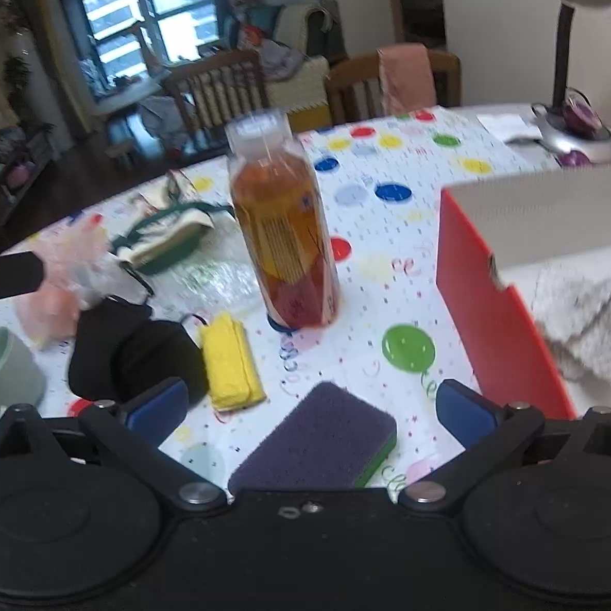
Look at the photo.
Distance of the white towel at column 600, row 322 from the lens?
The camera is 217 mm from the white towel at column 600, row 322.
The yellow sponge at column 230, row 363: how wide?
Looks like 40 mm.
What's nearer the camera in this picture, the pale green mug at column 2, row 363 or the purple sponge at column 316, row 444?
Going with the purple sponge.
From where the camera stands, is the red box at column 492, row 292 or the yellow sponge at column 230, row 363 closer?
It's the red box.
